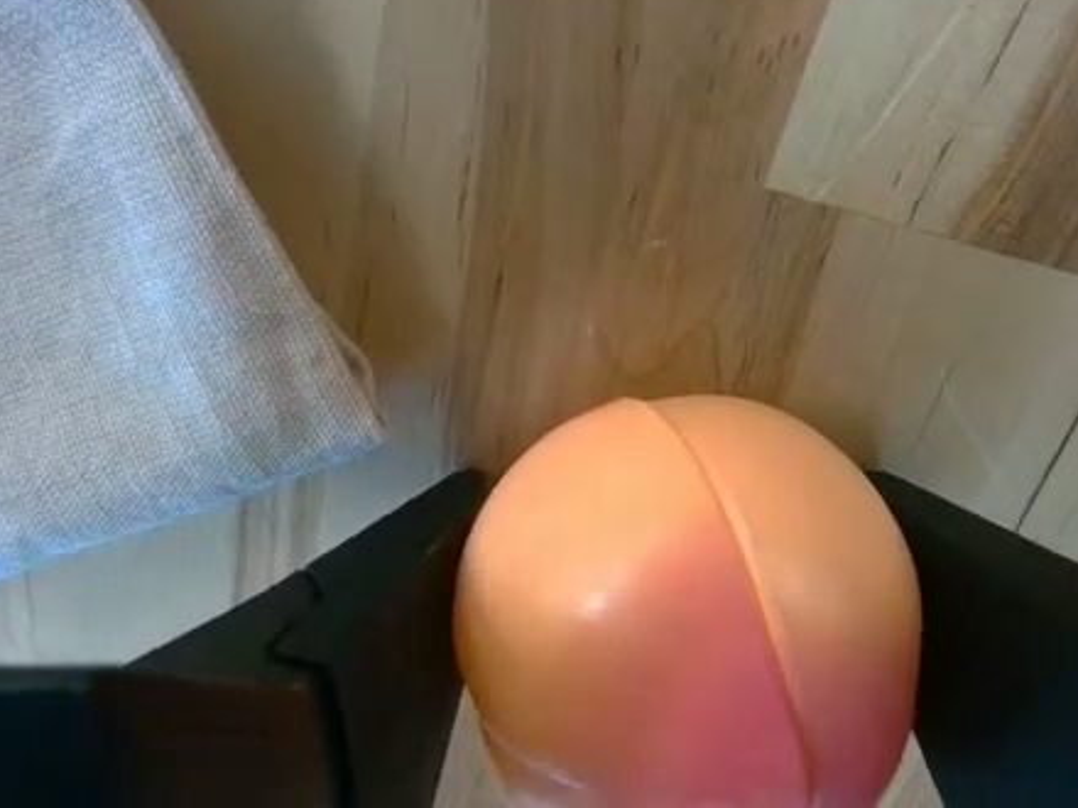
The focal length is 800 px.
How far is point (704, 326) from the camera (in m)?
0.100
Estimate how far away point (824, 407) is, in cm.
10.5
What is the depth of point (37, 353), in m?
0.093
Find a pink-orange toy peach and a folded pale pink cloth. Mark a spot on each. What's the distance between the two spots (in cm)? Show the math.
Pink-orange toy peach: pixel (687, 601), depth ≈ 7.4 cm
Folded pale pink cloth: pixel (45, 270), depth ≈ 8.9 cm
Difference in the image plane ≈ 7.8 cm
Depth difference = 8.9 - 7.4 = 1.5 cm
Distance = √(difference in the image plane² + depth difference²) = √(7.8² + 1.5²) = 7.9 cm
